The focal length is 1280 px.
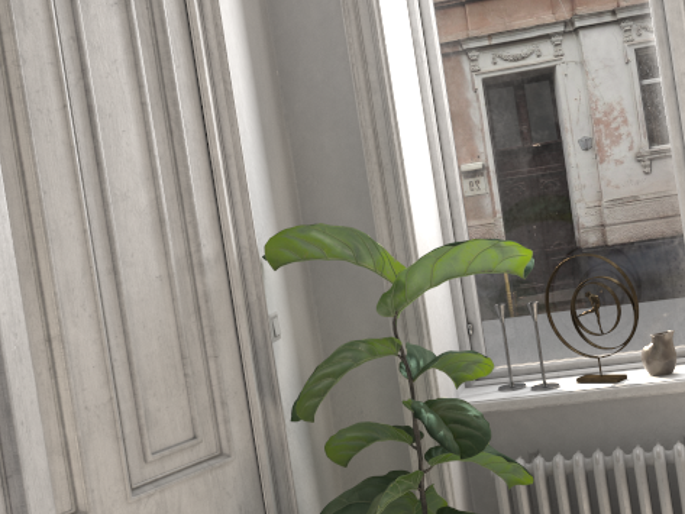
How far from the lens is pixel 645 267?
4.36 m

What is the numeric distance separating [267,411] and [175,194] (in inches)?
25.7

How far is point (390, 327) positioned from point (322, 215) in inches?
16.5

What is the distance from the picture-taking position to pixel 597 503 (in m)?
4.25

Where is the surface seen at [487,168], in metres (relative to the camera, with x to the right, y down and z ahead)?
(0.51, -0.31, 4.46)

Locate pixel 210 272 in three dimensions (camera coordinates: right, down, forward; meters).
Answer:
(-0.35, 0.04, 3.38)

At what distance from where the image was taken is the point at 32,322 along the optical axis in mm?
2942

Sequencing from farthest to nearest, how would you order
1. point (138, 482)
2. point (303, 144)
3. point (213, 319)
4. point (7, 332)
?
point (303, 144)
point (213, 319)
point (138, 482)
point (7, 332)

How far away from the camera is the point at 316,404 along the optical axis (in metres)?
3.52

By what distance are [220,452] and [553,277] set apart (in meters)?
1.55

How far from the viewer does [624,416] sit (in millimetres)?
4201

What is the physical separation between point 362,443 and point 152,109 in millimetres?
1154

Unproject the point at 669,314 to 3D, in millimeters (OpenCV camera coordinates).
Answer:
(1115, 197, 4364)

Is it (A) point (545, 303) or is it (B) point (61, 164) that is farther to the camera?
(A) point (545, 303)

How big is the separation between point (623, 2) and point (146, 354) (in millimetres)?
2105

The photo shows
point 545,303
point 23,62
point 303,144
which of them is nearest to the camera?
point 23,62

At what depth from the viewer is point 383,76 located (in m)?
3.99

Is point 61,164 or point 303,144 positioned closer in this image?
point 61,164

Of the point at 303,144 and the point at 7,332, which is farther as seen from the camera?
the point at 303,144

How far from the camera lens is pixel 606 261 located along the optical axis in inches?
164

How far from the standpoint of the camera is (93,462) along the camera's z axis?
3.03 meters

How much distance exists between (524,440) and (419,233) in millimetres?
800

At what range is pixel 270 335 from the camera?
3523 mm
